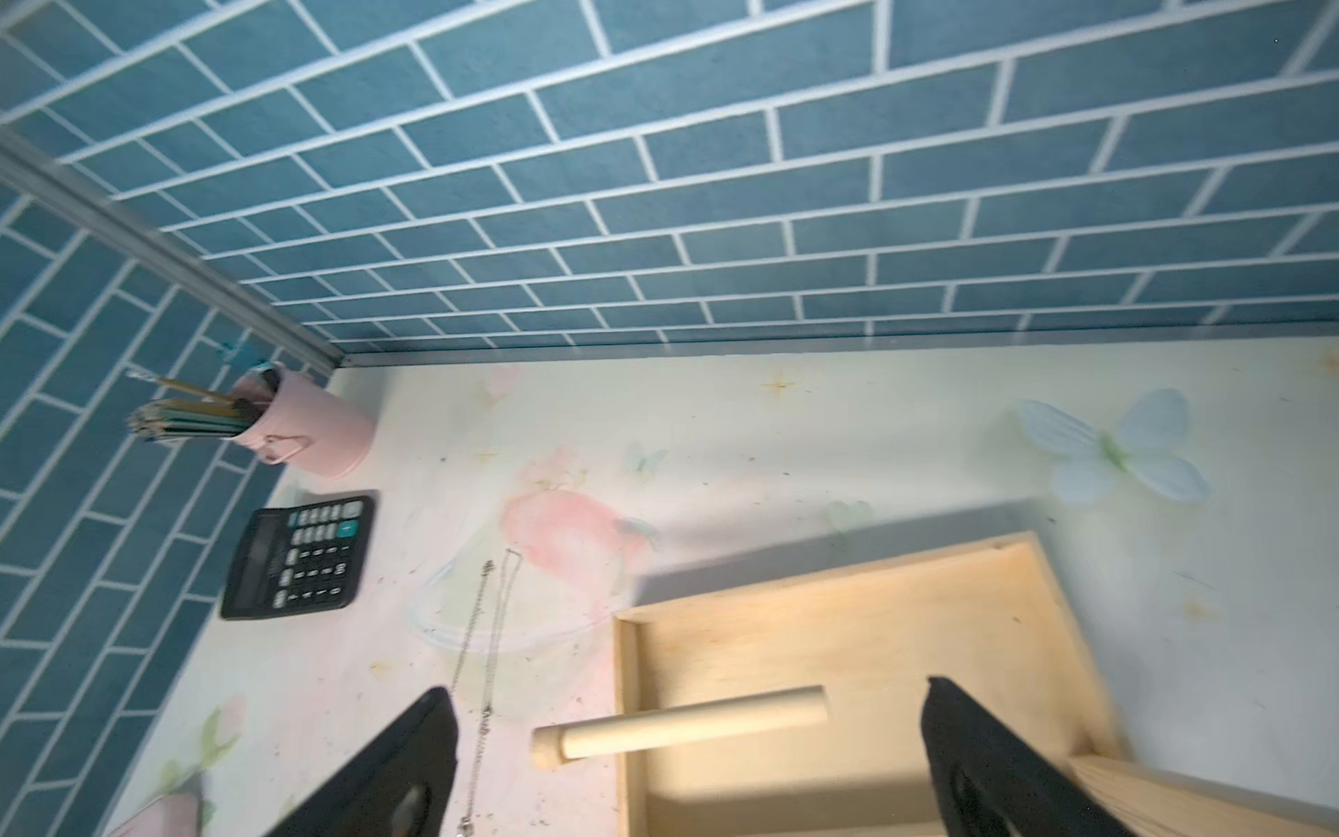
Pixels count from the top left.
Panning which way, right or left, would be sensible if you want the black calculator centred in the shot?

left

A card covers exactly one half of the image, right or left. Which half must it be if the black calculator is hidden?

left

